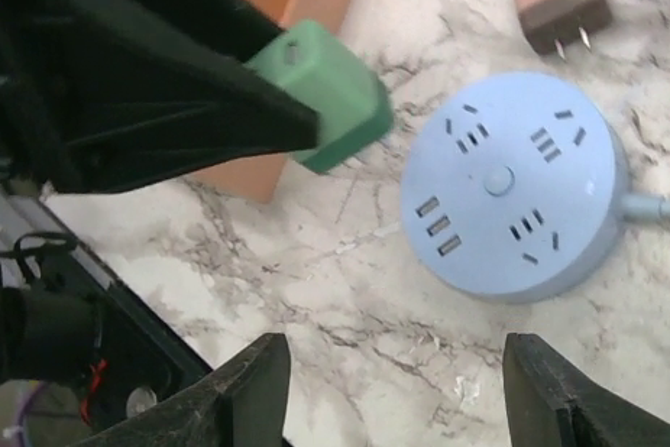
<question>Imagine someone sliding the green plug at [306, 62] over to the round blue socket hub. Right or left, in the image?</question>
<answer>right</answer>
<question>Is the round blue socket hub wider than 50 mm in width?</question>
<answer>yes</answer>
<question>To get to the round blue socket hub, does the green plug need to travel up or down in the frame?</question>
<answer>down</answer>
